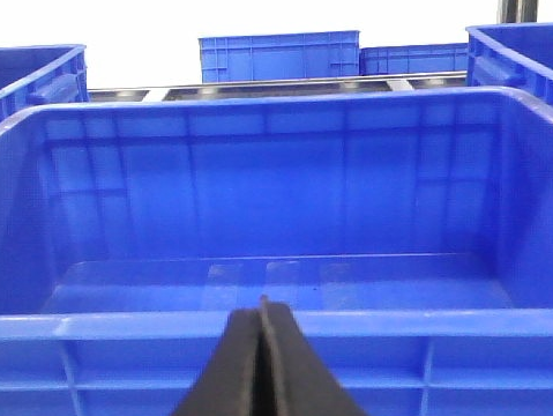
The camera sees the spot at [46, 101] at a depth of 62.1 cm.
In camera coordinates, the spot at [37, 195] has a depth of 48.7 cm.
Taking depth into account, the spot at [334, 197] and the spot at [218, 165] are 10.9 cm apart.
In camera coordinates, the spot at [508, 7] has a depth of 173.7 cm.
Checking the spot at [218, 165] against the spot at [370, 366], the one with less depth is the spot at [370, 366].
Looking through the camera, the spot at [252, 298] is about 48.8 cm away.
